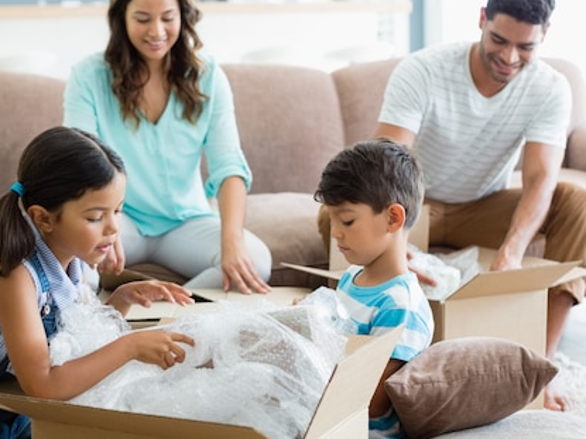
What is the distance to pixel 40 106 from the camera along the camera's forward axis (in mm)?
3306

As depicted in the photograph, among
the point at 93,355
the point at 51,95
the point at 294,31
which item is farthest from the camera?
the point at 294,31

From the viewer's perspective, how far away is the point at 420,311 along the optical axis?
6.26ft

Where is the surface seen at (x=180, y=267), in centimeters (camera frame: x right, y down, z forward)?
(-29, 12, 278)

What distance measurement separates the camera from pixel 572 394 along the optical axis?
2.87 m

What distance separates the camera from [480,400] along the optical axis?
1.76m

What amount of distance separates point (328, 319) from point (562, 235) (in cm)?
147

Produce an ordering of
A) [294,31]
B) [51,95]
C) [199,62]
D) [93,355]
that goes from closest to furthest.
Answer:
1. [93,355]
2. [199,62]
3. [51,95]
4. [294,31]

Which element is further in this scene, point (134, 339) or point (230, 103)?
point (230, 103)

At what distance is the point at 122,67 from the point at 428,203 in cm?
94

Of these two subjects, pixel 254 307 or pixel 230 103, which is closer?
pixel 254 307

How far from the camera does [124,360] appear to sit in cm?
152

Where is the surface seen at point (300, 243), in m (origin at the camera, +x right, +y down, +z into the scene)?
(0.02, 0.07, 2.96)

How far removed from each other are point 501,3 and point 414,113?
371 millimetres

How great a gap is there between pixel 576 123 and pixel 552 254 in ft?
3.67

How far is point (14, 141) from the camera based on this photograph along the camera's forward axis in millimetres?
3239

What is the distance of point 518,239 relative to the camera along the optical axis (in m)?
2.77

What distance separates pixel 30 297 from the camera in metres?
1.59

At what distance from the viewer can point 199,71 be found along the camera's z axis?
2.83m

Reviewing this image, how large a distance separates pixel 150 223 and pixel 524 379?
129 centimetres

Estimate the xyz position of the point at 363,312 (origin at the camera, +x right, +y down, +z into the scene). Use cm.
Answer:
(12, 16, 187)

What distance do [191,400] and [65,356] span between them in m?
0.24

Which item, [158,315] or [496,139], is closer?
[158,315]
